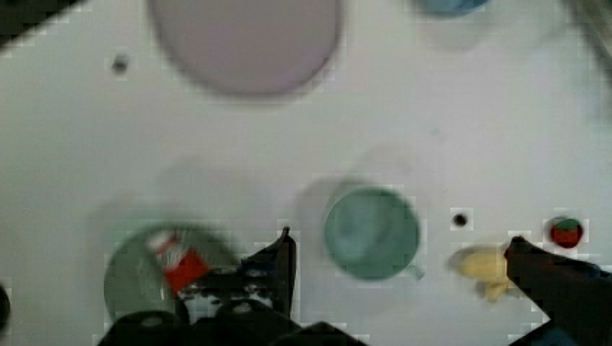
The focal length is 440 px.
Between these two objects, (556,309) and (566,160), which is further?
(566,160)

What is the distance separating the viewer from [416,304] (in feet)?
1.97

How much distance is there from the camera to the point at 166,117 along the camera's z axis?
0.60 meters

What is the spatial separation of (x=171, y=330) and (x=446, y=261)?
55.7cm

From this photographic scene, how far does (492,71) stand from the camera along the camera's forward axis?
60.7 cm

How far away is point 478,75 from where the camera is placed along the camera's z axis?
1.991 ft

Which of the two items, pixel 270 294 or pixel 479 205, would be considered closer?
pixel 270 294

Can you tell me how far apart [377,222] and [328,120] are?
0.509 feet

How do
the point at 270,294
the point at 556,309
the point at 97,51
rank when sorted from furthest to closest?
the point at 97,51 > the point at 556,309 > the point at 270,294

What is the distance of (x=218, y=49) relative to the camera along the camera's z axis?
60.3cm

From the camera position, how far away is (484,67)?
60.7 cm

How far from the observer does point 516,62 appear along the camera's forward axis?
0.61 metres

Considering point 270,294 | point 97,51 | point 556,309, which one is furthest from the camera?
point 97,51

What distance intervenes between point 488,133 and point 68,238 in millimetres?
590

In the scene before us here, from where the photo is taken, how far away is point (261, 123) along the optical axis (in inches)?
23.81

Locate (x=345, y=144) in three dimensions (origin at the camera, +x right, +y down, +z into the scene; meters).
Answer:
(0.045, -0.032, 0.606)

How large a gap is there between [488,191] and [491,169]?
0.03 meters

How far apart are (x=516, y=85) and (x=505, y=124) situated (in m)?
0.06

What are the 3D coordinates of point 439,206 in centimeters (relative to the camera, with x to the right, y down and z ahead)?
(17.1, 5.2, 60.3)

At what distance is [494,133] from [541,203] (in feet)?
0.37

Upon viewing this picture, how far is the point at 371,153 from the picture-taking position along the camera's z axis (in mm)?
608

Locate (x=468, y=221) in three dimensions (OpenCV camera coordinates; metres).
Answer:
(0.209, 0.071, 0.600)
